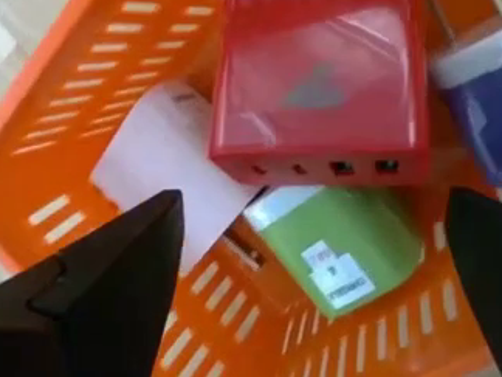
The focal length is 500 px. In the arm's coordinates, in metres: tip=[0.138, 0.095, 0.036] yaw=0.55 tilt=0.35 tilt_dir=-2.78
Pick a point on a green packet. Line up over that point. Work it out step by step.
Green packet: at (333, 244)
Spot straight below the gripper: (362, 145)
Error right in the picture ≈ -0.001 m
Error up in the picture ≈ -0.018 m
Picture right, in the arm's axes = (cos(yaw), sin(yaw)) = (cos(0.55), sin(0.55)) = (0.853, 0.523)
Picture up, in the arm's axes = (-sin(yaw), cos(yaw)) = (-0.523, 0.853)
Move = error right · picture right + error up · picture up = -0.001 · (0.853, 0.523) + (-0.018) · (-0.523, 0.853) = (0.009, -0.016) m
Goal = tip + move = (0.138, 0.095) + (0.009, -0.016) = (0.147, 0.079) m
Distance to move = √(0.009² + (-0.016)²) = 0.018 m
Lined up before the move (within 0.02 m)? 0.018 < 0.02, so yes
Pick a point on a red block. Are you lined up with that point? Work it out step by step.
Red block: at (319, 51)
Spot straight below the gripper: (362, 145)
Error right in the picture ≈ -0.001 m
Error up in the picture ≈ 0.035 m
Picture right, in the arm's axes = (cos(yaw), sin(yaw)) = (cos(0.55), sin(0.55)) = (0.853, 0.523)
Picture up, in the arm's axes = (-sin(yaw), cos(yaw)) = (-0.523, 0.853)
Move = error right · picture right + error up · picture up = -0.001 · (0.853, 0.523) + 0.035 · (-0.523, 0.853) = (-0.019, 0.029) m
Goal = tip + move = (0.138, 0.095) + (-0.019, 0.029) = (0.119, 0.124) m
Distance to move = √((-0.019)² + 0.029²) = 0.035 m
Lined up (within 0.02 m)? 0.035 ≥ 0.02, so no
